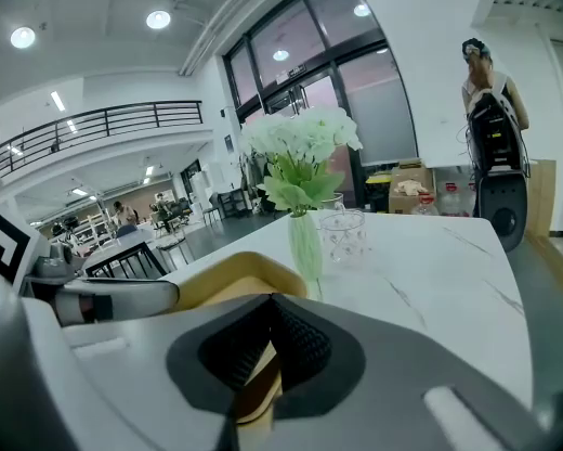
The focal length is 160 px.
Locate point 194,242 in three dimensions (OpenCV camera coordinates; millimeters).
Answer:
(-1869, 379, 3270)

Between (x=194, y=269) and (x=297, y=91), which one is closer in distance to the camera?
(x=194, y=269)

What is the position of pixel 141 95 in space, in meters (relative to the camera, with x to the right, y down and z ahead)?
(-3.417, -3.122, 2.509)

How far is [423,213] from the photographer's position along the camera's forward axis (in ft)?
3.840

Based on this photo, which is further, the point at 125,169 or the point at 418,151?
the point at 125,169

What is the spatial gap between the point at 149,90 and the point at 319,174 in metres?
5.279

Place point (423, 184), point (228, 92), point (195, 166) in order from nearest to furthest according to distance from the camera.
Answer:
point (423, 184) < point (228, 92) < point (195, 166)

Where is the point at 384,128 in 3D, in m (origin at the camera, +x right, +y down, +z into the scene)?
(1.563, -1.418, 1.996)

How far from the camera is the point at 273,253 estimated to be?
1.441 ft

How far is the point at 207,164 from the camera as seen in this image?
168.29 inches

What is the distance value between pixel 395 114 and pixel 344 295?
2768 mm

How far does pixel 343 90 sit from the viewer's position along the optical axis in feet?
6.824

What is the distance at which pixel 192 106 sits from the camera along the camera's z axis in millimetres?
3626

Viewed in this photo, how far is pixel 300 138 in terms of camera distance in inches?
5.77

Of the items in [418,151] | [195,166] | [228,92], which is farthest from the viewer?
[195,166]

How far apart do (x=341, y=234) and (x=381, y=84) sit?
2852 millimetres

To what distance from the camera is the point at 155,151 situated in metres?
3.418

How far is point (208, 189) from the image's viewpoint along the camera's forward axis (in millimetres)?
4523

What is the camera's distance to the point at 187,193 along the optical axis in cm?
536.1

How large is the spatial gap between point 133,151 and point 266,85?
3.360 m

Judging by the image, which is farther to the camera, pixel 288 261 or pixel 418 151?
pixel 418 151

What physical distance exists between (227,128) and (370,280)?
448.6 cm

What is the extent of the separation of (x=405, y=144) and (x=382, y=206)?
986mm
